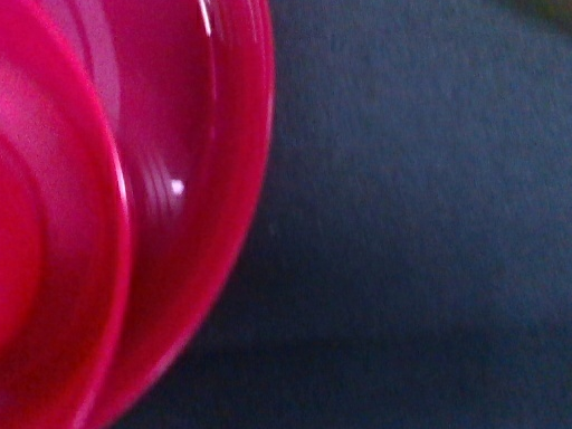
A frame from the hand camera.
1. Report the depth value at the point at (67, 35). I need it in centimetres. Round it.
16 cm
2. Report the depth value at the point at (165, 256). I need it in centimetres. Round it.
15 cm
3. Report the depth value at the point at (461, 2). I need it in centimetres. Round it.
15 cm
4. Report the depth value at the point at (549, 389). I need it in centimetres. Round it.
15 cm
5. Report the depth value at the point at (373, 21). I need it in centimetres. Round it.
15 cm
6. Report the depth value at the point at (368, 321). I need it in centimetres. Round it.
15 cm
